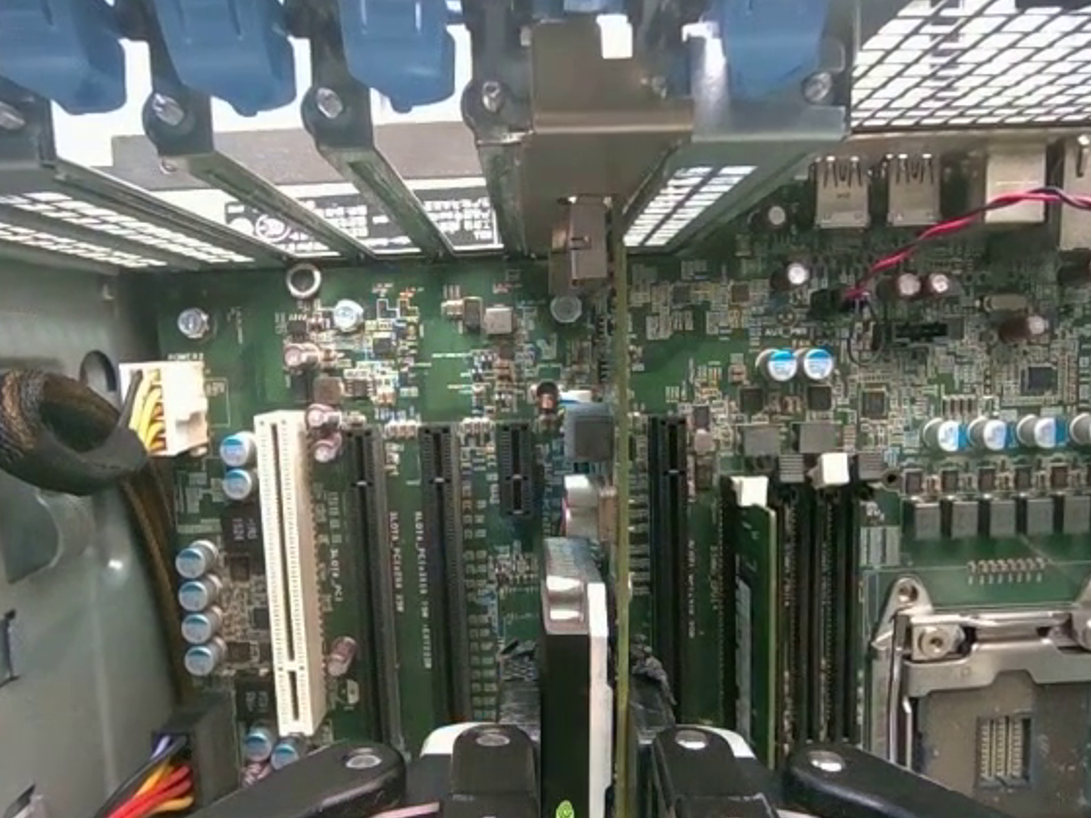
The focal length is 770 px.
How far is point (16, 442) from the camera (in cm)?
14.4
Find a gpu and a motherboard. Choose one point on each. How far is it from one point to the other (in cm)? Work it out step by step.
Gpu: pixel (578, 713), depth ≈ 12.3 cm
Motherboard: pixel (504, 373), depth ≈ 20.8 cm
Gap across the image ≈ 6.4 cm
Depth gap = 20.8 − 12.3 = 8.5 cm
Distance = √(gap across the image² + depth gap²) = √(6.4² + 8.5²) = 10.6 cm
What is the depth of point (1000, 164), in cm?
17.6
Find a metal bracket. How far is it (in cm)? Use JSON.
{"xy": [600, 127], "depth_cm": 9.6}
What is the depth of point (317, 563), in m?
0.211
